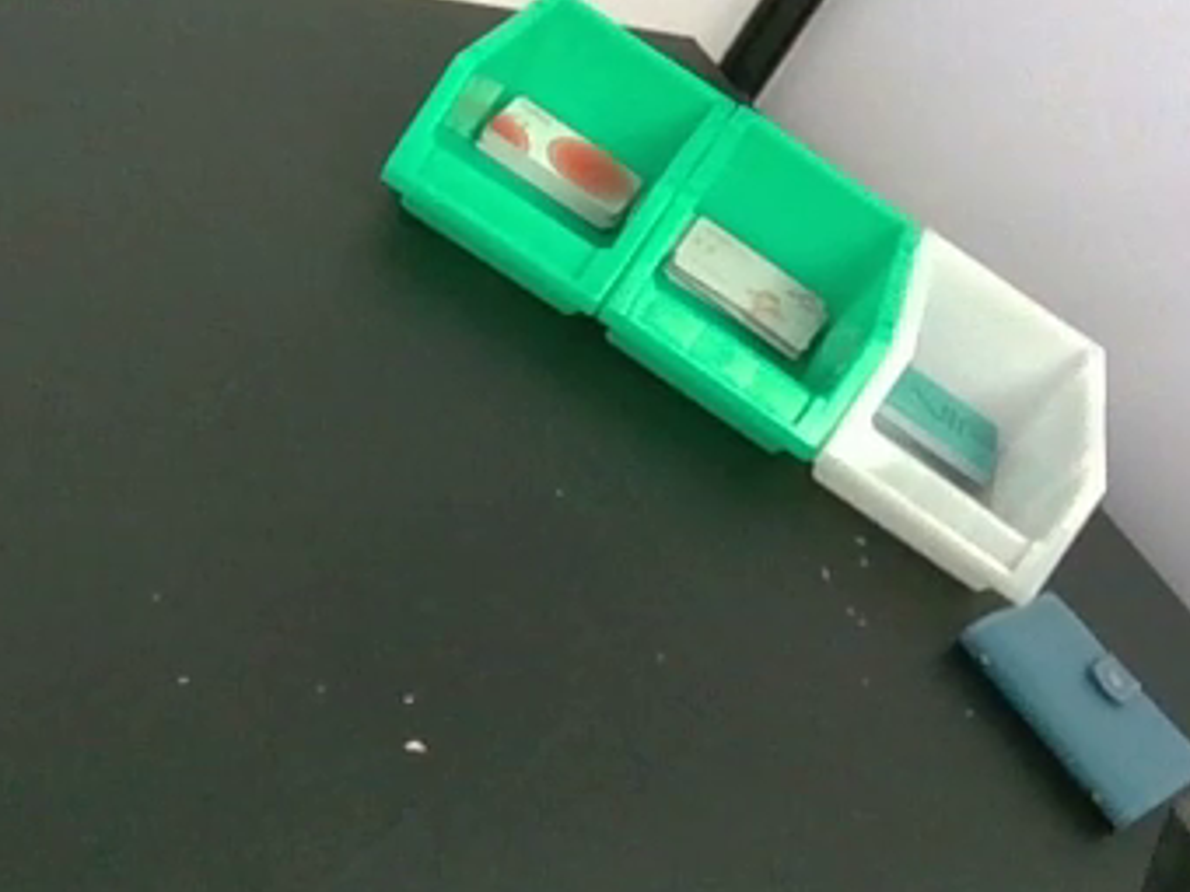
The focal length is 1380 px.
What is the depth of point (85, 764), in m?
0.399
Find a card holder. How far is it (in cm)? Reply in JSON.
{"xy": [1072, 690], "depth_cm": 61.4}
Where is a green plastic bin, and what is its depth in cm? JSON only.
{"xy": [761, 183], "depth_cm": 77.1}
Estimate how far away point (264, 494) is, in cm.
50.2
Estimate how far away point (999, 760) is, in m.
0.584
